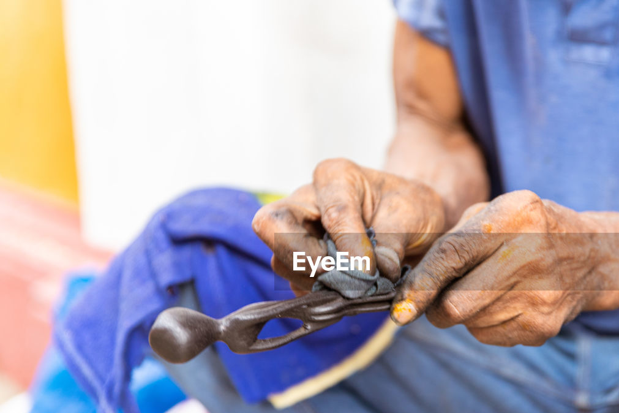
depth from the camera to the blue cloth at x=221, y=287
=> ~748 mm
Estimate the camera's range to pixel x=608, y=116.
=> ~812 mm
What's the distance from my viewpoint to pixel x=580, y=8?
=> ~784 mm
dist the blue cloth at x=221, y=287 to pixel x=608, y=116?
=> ~393 mm
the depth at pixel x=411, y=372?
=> ~816 mm
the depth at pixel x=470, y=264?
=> ~622 mm
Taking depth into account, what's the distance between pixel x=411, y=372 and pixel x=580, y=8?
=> ~371 mm
